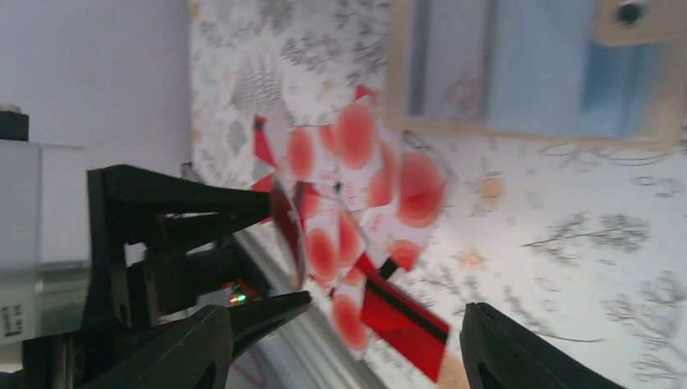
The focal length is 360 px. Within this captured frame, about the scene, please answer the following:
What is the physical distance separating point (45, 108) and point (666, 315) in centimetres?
77.2

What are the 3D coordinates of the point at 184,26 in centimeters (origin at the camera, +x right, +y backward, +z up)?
(-28.5, -63.2, 30.1)

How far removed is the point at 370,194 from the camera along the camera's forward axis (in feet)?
0.94

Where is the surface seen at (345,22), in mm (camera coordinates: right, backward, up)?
(2, -286, 138)

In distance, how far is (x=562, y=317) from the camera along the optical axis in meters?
0.18

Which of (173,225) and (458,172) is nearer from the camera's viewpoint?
(173,225)

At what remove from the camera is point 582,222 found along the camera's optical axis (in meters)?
0.17

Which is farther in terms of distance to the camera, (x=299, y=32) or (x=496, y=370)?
(x=299, y=32)

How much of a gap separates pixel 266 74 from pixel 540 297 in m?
0.34

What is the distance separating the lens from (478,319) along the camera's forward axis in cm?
8.5

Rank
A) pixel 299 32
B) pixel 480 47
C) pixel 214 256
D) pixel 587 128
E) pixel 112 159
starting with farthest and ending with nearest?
pixel 112 159, pixel 214 256, pixel 299 32, pixel 480 47, pixel 587 128

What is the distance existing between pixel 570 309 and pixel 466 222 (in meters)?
0.07

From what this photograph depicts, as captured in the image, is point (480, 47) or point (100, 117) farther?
point (100, 117)

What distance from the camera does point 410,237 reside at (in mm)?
259

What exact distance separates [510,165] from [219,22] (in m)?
0.46

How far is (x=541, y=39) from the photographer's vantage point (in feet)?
0.54

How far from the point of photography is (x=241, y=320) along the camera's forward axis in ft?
0.47

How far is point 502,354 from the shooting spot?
71 millimetres

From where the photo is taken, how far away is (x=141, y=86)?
63.8 centimetres

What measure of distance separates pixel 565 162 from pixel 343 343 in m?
0.26

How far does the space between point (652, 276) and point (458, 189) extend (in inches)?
4.00

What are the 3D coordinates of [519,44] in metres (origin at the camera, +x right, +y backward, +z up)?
(0.087, -0.174, 0.074)

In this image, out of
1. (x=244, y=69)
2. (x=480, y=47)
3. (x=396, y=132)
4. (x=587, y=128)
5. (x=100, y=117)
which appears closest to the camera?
(x=587, y=128)
